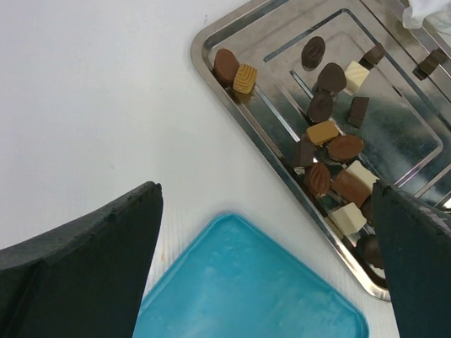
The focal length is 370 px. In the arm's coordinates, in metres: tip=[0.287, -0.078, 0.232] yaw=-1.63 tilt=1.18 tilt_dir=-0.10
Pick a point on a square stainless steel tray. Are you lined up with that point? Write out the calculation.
Square stainless steel tray: at (449, 148)
Going straight down, the gripper lands at: (248, 225)
Gap right in the image ~ 0.222 m
Gap up in the image ~ 0.083 m
Image right, in the arm's axes = (cos(yaw), sin(yaw)) = (cos(-1.63), sin(-1.63)) = (-0.059, -0.998)
Image up, in the arm's axes = (-sin(yaw), cos(yaw)) = (0.998, -0.059)
Move = gap right * image right + gap up * image up = 0.222 * (-0.059, -0.998) + 0.083 * (0.998, -0.059) = (0.070, -0.226) m
Goal = tip + move = (0.287, -0.078) + (0.070, -0.226) = (0.357, -0.304) m
Length of the move = sqrt(0.070**2 + (-0.226)**2) = 0.237 m
Lined up (within 0.02 m)? 0.237 >= 0.02, so no
